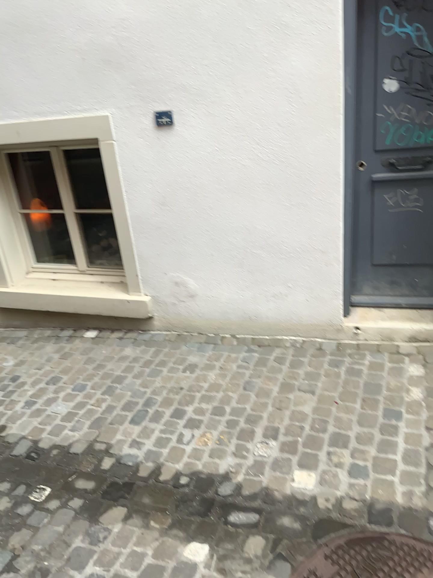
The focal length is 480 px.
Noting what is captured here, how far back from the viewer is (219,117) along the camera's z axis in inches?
102

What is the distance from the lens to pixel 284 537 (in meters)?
1.82

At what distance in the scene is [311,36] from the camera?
2283 mm

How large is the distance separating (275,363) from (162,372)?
0.69m

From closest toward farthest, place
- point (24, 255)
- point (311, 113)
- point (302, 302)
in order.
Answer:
point (311, 113) < point (302, 302) < point (24, 255)

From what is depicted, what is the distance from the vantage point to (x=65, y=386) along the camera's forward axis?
296cm

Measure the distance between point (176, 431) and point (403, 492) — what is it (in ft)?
3.57

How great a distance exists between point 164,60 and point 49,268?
2.01 meters

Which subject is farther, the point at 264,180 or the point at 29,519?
the point at 264,180

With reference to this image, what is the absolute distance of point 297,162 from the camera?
2549 mm

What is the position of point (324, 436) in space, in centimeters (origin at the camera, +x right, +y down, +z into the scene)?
(51, 72, 226)

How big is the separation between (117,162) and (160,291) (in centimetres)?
87

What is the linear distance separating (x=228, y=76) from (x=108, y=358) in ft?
6.16

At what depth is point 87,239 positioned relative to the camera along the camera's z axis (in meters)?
3.88

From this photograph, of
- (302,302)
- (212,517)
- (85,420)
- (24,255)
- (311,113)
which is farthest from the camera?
(24,255)

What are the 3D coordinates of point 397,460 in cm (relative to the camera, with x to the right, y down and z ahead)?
(78, 76, 207)

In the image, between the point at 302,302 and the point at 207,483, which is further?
the point at 302,302

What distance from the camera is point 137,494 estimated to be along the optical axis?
2.12 m

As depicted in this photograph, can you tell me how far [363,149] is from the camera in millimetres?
2605

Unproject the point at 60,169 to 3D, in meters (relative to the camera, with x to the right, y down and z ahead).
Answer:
(-1.07, -0.78, 3.33)

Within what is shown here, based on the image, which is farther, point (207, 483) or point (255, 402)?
point (255, 402)

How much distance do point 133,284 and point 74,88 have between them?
50.0 inches

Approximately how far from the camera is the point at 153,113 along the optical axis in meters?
2.71
